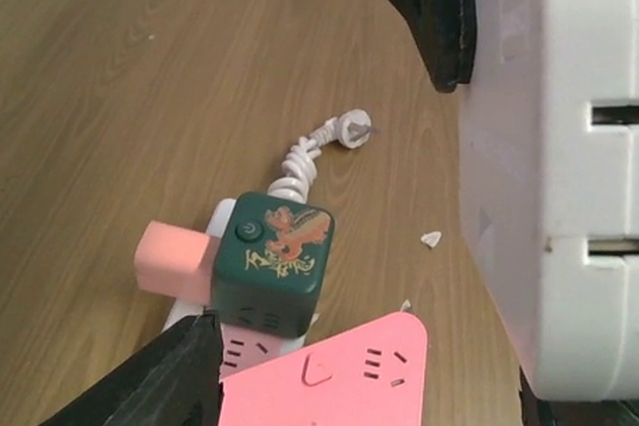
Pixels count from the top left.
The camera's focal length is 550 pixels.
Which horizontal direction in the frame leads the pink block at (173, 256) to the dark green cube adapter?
right

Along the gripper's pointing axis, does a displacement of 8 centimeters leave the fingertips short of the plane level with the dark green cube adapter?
Yes.

